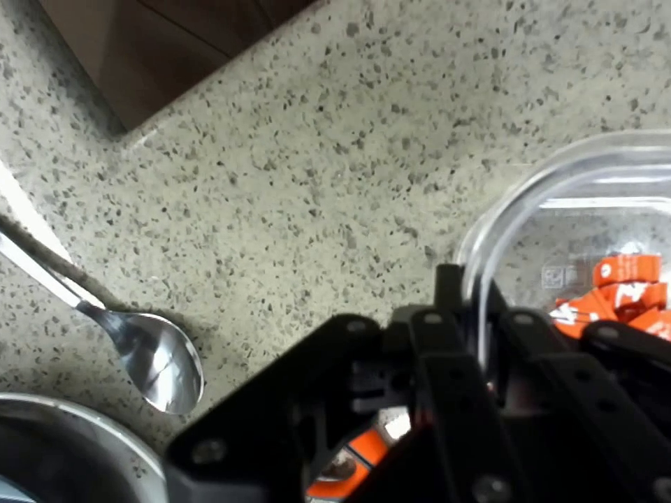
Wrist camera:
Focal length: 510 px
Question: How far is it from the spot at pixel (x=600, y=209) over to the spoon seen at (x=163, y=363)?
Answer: 218 mm.

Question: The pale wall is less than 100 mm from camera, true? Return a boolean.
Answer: No pale wall visible.

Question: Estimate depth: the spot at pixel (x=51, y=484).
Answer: 206 mm.

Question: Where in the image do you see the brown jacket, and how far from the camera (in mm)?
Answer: Brown jacket not visible.

